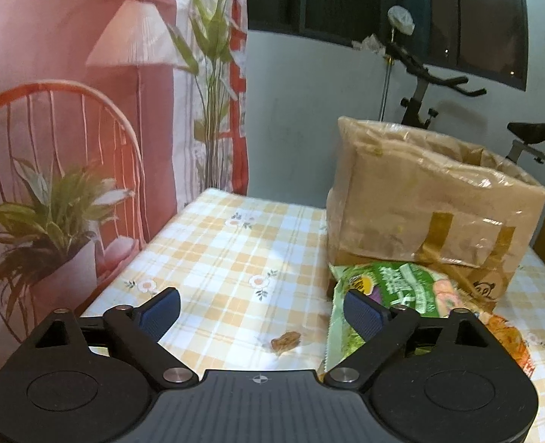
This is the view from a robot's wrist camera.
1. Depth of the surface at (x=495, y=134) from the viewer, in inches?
42.7 inches
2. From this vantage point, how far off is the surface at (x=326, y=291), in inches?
15.7 inches
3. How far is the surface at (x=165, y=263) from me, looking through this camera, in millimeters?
429 millimeters
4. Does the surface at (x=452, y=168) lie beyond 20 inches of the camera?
No
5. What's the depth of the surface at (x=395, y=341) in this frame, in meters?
0.072 meters
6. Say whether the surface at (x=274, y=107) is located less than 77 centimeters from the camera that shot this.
No
